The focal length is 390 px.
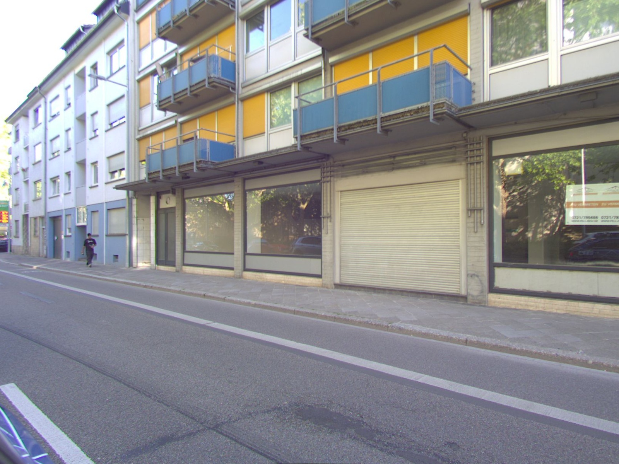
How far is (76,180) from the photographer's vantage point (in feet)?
81.9

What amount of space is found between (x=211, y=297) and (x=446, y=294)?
5811mm

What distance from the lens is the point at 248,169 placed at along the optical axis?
12592 millimetres

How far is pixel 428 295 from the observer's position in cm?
861

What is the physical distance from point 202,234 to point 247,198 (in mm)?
4317

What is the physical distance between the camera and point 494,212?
774 centimetres

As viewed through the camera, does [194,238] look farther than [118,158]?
No

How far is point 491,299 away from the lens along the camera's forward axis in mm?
7732

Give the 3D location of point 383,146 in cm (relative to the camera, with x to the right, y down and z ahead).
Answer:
(180, -203, 936)

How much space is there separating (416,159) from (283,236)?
39.5ft

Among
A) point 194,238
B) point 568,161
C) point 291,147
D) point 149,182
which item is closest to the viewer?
point 568,161

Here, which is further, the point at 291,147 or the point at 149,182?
the point at 149,182

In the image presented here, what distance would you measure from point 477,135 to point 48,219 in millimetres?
31200

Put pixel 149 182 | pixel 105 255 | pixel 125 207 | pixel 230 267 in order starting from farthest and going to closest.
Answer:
pixel 105 255
pixel 125 207
pixel 149 182
pixel 230 267

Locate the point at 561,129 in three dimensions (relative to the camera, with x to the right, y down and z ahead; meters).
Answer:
(4.60, -1.82, 6.97)

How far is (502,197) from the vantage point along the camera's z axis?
26.8 ft

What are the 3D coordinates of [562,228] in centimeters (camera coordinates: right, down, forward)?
(897, -13, 1356)

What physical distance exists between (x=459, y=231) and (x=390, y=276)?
1972 millimetres

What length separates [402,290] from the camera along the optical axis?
29.6ft

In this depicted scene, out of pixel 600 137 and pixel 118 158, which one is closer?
pixel 600 137

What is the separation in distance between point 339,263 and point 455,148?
4.11m

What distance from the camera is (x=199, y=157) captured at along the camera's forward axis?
12.3m

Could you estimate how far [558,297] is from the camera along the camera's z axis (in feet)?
22.8
